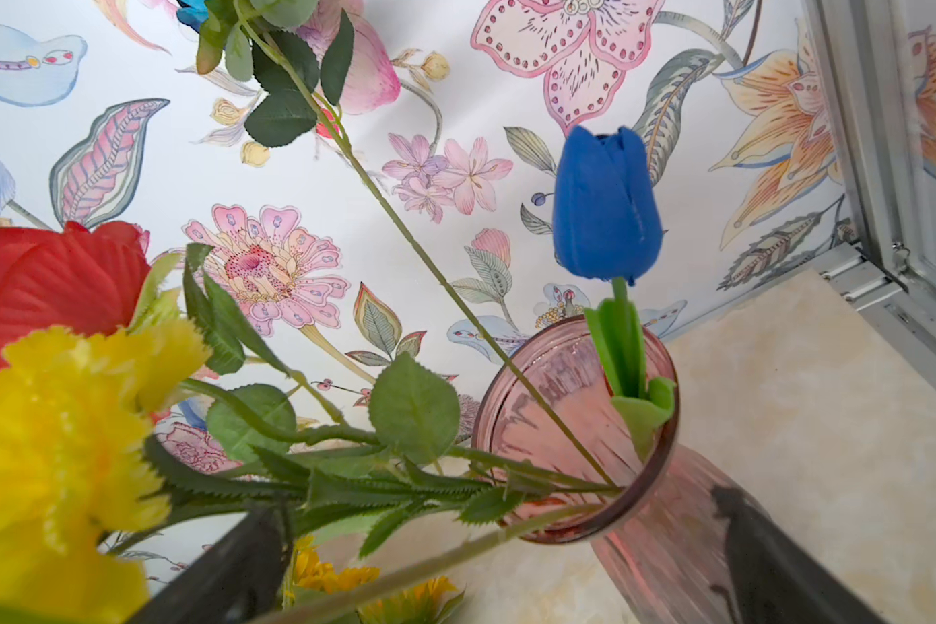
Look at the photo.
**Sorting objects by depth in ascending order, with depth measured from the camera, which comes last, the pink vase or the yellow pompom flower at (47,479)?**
The pink vase

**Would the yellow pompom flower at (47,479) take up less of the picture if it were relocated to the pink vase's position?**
Yes

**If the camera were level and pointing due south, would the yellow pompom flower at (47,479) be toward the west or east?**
East

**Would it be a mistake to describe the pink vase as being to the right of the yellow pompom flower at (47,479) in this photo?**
No

